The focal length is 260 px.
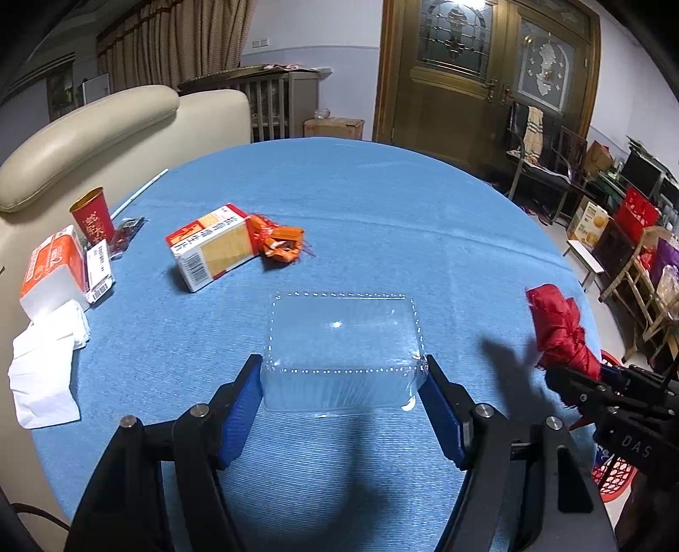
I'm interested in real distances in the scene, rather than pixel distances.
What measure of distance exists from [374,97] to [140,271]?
2491 mm

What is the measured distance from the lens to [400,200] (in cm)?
36.7

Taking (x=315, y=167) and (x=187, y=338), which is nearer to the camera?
(x=187, y=338)

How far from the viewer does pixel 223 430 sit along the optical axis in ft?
0.212

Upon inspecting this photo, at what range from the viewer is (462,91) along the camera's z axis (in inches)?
65.30

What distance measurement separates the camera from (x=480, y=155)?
80.85 inches

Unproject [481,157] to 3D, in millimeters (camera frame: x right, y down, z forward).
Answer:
(1427, -1323, 2066)

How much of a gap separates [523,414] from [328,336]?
6.98 inches

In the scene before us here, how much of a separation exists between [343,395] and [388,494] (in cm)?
8.5

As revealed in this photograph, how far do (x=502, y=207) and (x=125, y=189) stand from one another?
2.534 feet

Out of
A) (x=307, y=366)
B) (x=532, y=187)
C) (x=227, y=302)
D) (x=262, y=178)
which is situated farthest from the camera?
(x=532, y=187)

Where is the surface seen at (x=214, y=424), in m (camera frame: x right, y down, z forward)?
(-0.038, 0.041, 0.066)

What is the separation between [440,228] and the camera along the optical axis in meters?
0.320

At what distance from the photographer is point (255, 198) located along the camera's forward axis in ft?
1.176

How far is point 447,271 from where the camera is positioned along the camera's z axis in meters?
0.261

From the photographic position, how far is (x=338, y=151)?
523 millimetres

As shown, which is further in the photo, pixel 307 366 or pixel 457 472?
pixel 457 472
